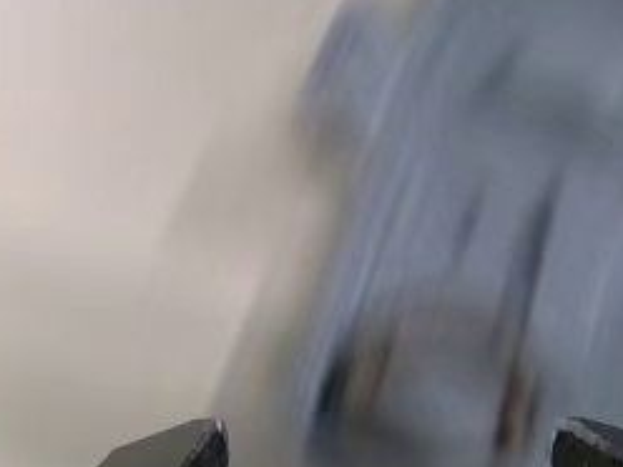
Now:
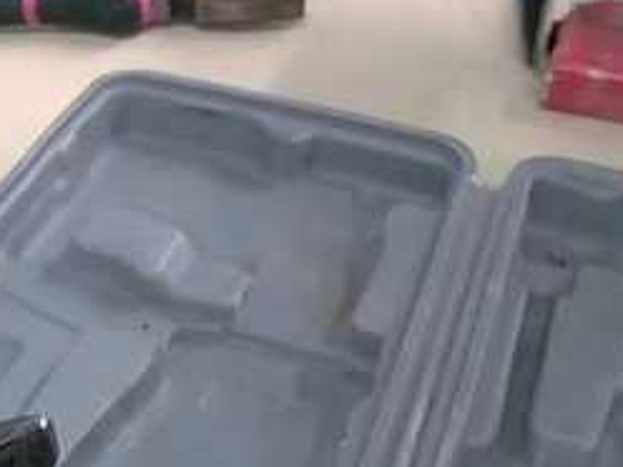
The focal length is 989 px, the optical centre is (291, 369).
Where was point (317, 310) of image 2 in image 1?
out of view
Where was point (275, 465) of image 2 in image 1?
out of view
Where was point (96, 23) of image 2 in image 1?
out of view
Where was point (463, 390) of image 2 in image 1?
out of view
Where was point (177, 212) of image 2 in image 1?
[589, 31]
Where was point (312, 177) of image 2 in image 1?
out of view
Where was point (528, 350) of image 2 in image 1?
out of view
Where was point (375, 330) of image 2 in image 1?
out of view
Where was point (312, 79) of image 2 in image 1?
out of view
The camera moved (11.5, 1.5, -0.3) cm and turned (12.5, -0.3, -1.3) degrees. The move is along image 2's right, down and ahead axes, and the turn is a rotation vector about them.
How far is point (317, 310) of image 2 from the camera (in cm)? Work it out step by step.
In image 1: out of view, so can't triangulate
Depth: about 24.9 cm
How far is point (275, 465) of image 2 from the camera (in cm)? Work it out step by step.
In image 1: out of view, so can't triangulate
Depth: about 21.8 cm
